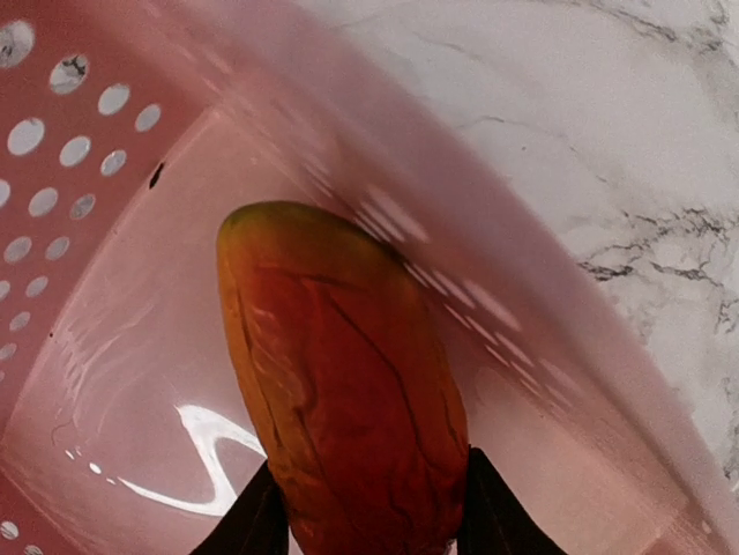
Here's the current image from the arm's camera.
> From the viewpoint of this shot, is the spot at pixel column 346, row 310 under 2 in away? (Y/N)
N
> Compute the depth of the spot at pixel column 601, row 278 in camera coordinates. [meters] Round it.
0.12 m or so.
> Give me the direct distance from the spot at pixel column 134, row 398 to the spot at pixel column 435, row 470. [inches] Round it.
Estimated: 4 in.
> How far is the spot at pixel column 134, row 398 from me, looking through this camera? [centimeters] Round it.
The spot at pixel column 134, row 398 sits about 11 cm away.
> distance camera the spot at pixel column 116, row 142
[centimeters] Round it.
I'd estimate 8 cm.
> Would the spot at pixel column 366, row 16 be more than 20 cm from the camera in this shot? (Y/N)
N
